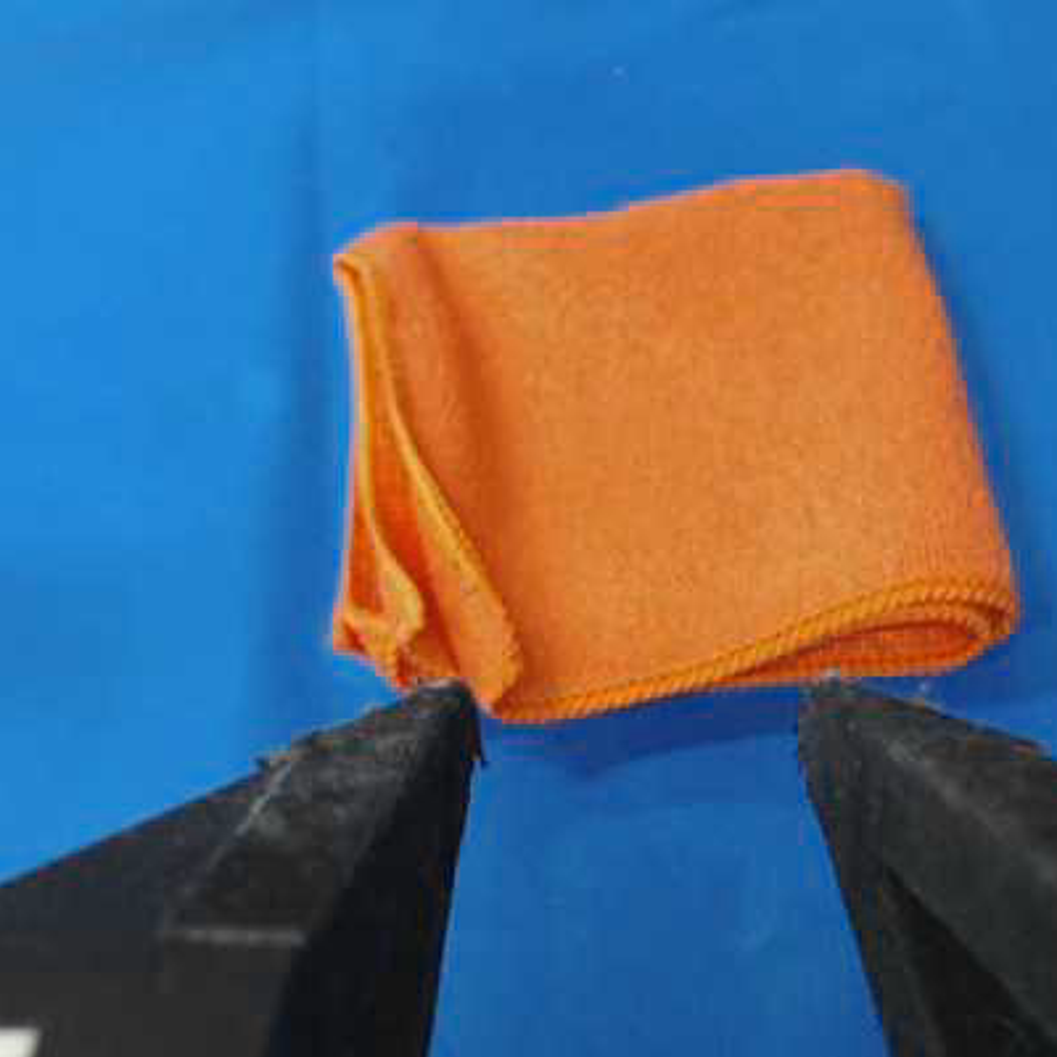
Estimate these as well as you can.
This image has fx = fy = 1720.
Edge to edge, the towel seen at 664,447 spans 0.138 m.
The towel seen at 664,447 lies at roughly 0.385 m from the camera.
